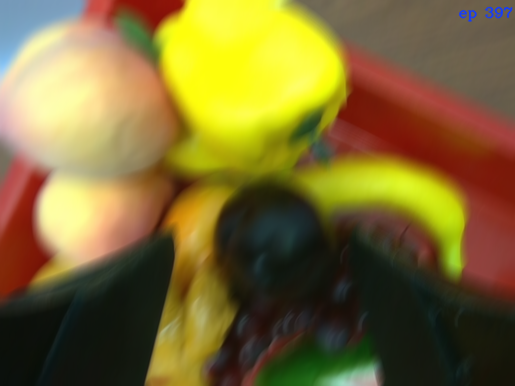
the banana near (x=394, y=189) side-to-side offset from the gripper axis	right: 8.3 centimetres
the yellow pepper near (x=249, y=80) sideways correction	left: 0.4 centimetres
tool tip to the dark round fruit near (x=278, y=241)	1.2 centimetres
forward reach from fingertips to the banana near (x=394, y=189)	4.9 centimetres
